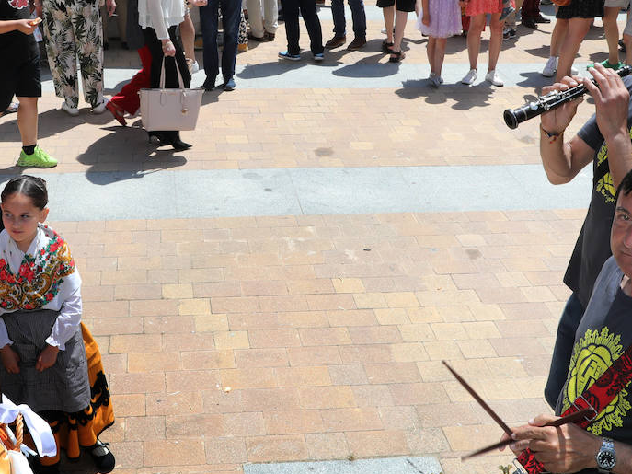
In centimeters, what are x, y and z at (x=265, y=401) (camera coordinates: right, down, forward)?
(-25, 80, 453)

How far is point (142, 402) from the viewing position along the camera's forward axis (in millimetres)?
4462

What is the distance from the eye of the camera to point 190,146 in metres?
7.56

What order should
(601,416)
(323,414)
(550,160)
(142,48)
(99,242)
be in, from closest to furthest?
(601,416)
(550,160)
(323,414)
(99,242)
(142,48)

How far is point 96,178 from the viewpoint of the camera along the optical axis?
6925mm

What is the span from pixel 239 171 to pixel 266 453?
3.34 m

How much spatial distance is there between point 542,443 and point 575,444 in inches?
3.4

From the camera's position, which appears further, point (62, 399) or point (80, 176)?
point (80, 176)

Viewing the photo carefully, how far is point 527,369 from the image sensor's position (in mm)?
4916

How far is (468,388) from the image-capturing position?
7.91 ft

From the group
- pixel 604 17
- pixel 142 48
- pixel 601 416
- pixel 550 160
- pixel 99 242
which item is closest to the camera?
pixel 601 416

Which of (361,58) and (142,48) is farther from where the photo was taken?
(361,58)

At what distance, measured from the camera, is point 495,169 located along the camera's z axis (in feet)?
24.4

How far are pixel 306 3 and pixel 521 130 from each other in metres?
2.78

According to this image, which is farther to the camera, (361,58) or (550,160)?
(361,58)

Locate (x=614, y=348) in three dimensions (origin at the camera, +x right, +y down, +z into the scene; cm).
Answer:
(79, 29, 262)

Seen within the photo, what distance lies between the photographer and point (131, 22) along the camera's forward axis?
24.4 feet

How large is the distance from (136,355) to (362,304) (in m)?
1.38

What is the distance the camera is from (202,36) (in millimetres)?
9148

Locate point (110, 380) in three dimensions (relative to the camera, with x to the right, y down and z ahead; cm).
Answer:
(-104, 73, 461)

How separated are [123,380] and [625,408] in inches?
107

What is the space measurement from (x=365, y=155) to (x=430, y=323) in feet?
8.55

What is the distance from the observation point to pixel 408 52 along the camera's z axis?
417 inches
